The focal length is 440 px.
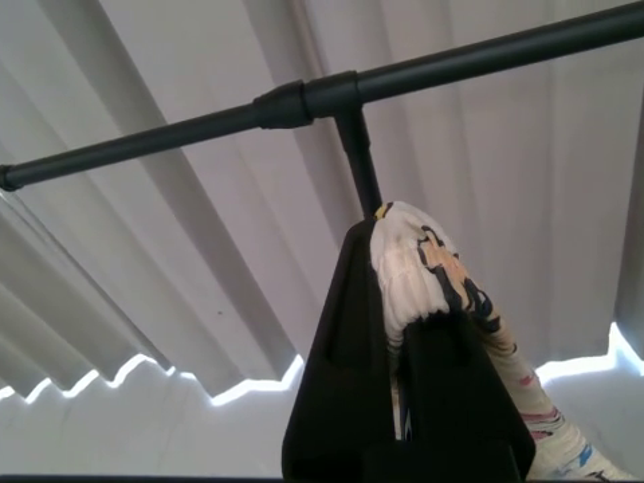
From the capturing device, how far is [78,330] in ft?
4.950

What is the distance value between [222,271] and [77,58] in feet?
1.856

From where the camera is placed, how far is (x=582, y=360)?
3.872ft

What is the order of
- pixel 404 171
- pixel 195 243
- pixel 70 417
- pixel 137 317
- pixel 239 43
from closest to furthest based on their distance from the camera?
pixel 239 43
pixel 404 171
pixel 195 243
pixel 137 317
pixel 70 417

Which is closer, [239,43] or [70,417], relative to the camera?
[239,43]

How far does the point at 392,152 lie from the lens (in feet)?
2.796

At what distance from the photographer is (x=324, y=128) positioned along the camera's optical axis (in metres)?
0.852

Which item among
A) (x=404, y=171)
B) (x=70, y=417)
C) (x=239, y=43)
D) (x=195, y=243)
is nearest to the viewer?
(x=239, y=43)

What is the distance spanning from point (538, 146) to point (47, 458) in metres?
1.765

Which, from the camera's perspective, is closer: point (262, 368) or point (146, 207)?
point (146, 207)

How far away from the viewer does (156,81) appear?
2.604 feet

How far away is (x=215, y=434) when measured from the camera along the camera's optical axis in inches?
54.60

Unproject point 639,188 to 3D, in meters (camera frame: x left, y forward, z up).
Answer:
(-0.656, 0.867, 0.110)

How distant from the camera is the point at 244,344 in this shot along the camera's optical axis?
130.7 cm

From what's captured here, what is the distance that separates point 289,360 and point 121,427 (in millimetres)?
635

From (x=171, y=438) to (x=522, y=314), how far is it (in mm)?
1144

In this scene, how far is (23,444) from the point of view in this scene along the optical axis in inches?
62.00

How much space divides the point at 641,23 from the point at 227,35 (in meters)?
0.612

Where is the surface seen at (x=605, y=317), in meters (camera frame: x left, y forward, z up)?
(-0.723, 1.072, -0.194)

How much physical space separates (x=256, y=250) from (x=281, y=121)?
770 mm

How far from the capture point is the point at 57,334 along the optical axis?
1.484 m

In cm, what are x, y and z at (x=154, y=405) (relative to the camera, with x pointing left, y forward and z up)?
(57.4, 152.4, -56.7)

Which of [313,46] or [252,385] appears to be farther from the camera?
[252,385]
